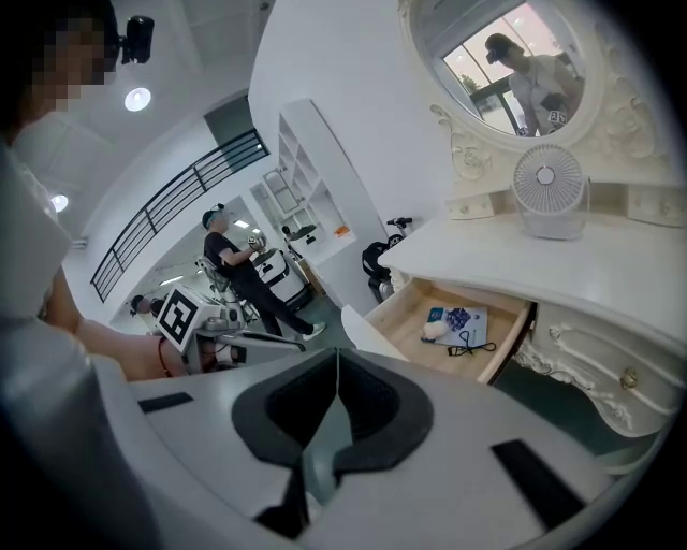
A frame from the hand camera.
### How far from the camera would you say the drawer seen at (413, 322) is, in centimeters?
Somewhere near 42.5 cm.

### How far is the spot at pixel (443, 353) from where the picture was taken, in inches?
Close to 11.7 in.

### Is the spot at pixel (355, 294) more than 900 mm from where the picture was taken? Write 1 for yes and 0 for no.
1

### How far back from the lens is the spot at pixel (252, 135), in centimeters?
The spot at pixel (252, 135) sits about 296.2 cm away.

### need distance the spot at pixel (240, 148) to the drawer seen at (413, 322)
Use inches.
Best guess: 187.6 in.

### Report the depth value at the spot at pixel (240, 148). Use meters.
I'd estimate 2.958 m.

